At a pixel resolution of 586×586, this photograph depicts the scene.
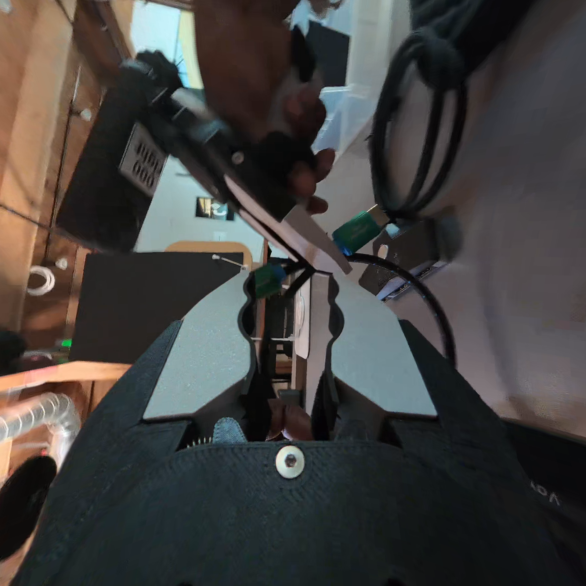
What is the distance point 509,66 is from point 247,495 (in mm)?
244

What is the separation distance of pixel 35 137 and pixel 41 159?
25.1 centimetres

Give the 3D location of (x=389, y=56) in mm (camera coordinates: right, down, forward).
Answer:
(112, -274, 285)

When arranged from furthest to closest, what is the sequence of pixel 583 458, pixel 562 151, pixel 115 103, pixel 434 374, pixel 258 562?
pixel 115 103
pixel 562 151
pixel 583 458
pixel 434 374
pixel 258 562

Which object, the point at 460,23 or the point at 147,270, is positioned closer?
the point at 460,23

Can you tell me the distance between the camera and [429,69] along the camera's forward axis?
0.177 m

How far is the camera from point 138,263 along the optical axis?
64.1 cm

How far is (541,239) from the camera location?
0.412ft

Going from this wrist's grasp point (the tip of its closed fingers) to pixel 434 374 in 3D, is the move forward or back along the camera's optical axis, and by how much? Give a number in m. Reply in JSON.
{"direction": "back", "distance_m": 0.072}

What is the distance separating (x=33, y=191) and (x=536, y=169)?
4.030 metres

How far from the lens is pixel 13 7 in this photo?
8.493 ft

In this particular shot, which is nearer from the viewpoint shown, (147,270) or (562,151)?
(562,151)

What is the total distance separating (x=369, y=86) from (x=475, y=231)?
0.233 meters

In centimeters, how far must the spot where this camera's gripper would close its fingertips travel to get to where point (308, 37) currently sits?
47.4

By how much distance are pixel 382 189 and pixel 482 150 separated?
107 millimetres

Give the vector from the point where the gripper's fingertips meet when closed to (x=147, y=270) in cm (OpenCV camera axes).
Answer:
(-37.5, -4.9, 49.1)

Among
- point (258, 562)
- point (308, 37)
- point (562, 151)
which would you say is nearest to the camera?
point (258, 562)

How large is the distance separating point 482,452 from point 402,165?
0.872ft

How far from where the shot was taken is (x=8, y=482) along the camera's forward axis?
114.1 centimetres

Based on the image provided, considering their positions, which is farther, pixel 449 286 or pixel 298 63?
pixel 449 286

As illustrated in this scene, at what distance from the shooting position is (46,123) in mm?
2769

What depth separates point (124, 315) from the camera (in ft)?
2.038

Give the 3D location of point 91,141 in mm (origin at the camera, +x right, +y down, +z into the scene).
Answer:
(-113, -85, 138)

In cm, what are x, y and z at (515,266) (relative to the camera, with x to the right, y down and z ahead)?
(12.4, -1.5, 13.7)

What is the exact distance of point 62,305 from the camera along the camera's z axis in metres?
3.541

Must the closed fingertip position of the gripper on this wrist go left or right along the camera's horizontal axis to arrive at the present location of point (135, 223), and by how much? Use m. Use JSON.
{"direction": "left", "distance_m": 0.106}

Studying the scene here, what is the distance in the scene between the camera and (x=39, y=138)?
273.6 cm
